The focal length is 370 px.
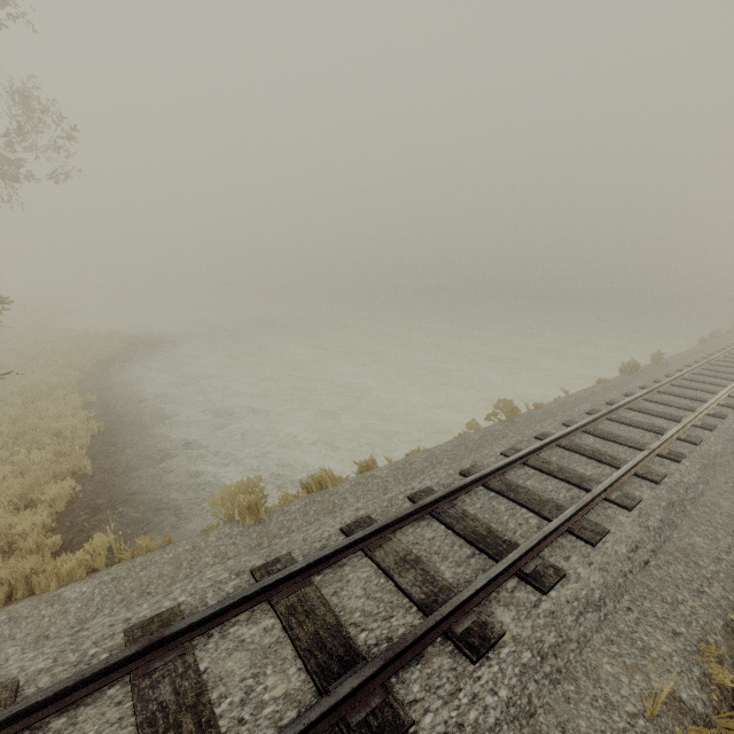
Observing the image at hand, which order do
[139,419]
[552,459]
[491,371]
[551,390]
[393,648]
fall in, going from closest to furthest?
[393,648]
[552,459]
[139,419]
[551,390]
[491,371]

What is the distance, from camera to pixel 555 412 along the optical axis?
1111cm

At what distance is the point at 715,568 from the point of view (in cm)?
525

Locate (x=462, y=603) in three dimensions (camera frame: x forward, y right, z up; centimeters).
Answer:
(421, 110, -272)

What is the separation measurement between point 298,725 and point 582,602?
3.54m

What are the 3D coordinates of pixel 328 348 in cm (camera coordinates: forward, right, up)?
(2397, -251, 124)

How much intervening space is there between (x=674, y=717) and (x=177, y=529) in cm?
723

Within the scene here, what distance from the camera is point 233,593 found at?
4.53m

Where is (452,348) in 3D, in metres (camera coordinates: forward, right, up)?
(26.09, 6.07, 1.35)

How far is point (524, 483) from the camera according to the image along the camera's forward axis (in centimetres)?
704

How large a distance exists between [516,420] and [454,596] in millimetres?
7087

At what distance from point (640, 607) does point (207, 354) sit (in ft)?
68.2

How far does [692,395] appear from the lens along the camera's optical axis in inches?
483

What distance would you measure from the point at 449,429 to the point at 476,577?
7451mm

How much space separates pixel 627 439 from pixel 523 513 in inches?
181

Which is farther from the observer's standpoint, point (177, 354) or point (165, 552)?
point (177, 354)

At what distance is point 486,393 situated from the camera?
53.3 feet

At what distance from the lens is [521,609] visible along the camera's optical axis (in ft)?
14.3

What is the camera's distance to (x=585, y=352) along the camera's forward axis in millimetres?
25438

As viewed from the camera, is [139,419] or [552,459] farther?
[139,419]

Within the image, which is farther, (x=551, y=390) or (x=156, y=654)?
(x=551, y=390)

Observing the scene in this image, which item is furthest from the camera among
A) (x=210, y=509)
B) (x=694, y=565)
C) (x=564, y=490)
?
(x=210, y=509)
